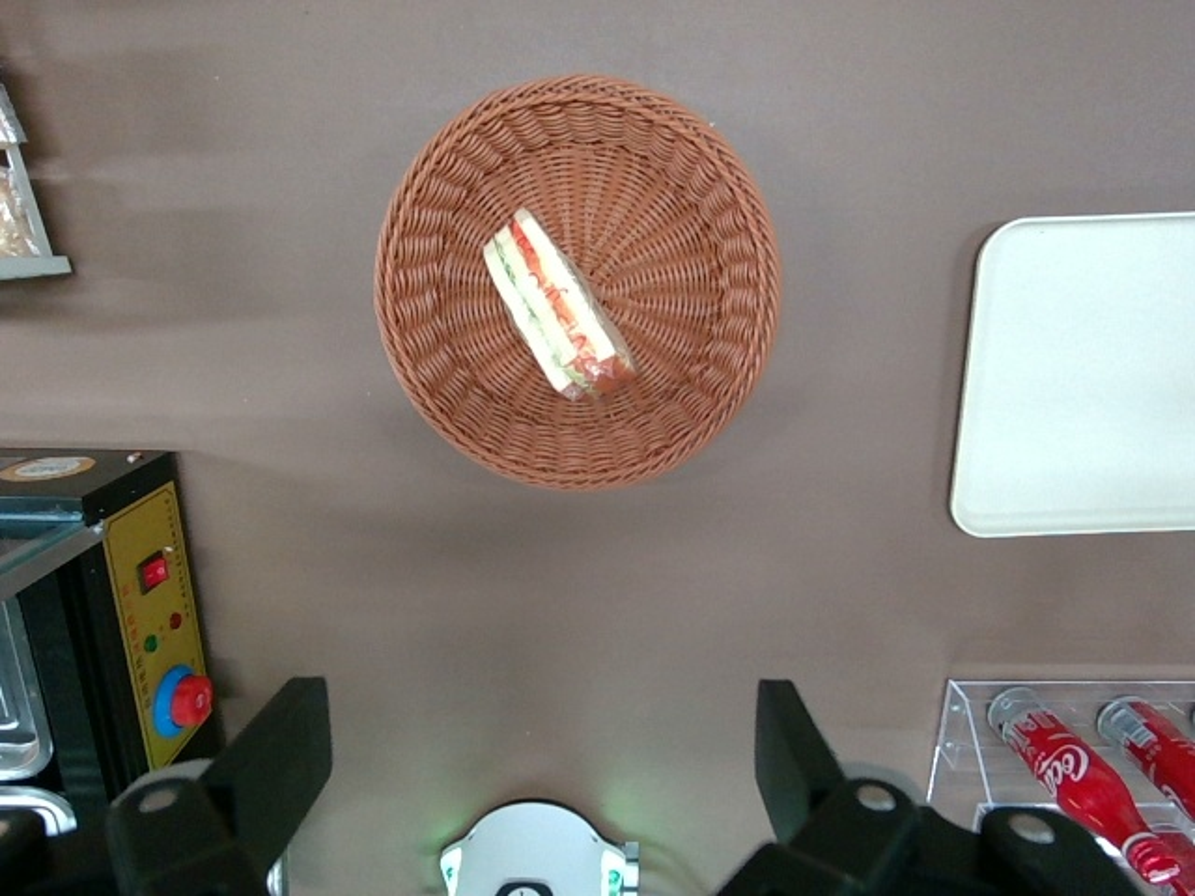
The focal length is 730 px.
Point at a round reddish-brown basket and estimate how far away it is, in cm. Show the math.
Pixel: (691, 226)
Edge pixels: (576, 77), (576, 490)
Apparent size = 490 - 77 = 413 px
Real size ≈ 29.1 cm
Distance = focal length × real size / apparent size = 730 × 29.1 / 413 = 51.4 cm
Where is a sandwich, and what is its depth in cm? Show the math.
Pixel: (555, 308)
Edge pixels: (517, 330), (584, 286)
Apparent size = √((584 - 517)² + (330 - 286)²) = 80 px
Real size ≈ 5.4 cm
Distance = focal length × real size / apparent size = 730 × 5.4 / 80 = 49.3 cm
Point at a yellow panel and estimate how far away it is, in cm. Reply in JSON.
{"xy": [150, 598], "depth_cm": 57.7}
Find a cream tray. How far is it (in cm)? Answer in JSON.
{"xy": [1083, 374], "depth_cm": 59.4}
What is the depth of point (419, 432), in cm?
61.1
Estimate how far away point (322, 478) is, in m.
0.62
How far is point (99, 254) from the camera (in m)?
0.57
